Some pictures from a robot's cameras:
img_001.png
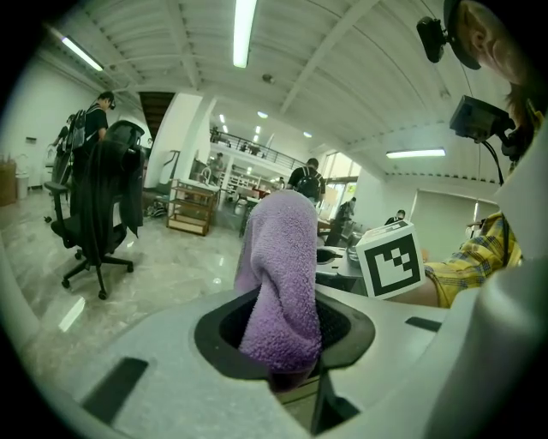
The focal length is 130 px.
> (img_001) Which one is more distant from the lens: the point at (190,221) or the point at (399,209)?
The point at (399,209)
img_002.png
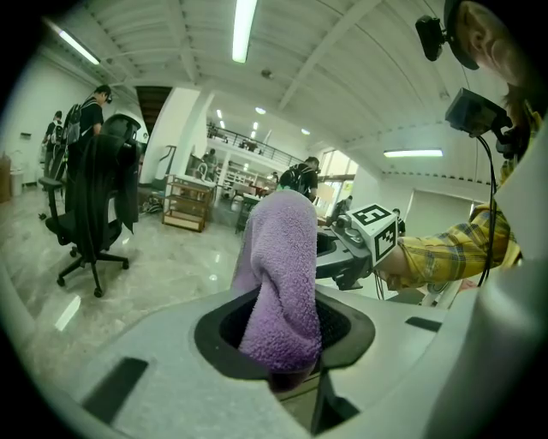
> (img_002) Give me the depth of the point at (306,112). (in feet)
7.5 feet
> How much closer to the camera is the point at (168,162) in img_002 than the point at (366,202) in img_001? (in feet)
6.2 feet
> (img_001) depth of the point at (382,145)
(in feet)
6.8 feet
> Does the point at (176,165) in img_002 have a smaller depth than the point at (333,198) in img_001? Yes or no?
Yes
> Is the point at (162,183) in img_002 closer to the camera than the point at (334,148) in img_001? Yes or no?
Yes
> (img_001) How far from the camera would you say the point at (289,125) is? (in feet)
8.3 feet
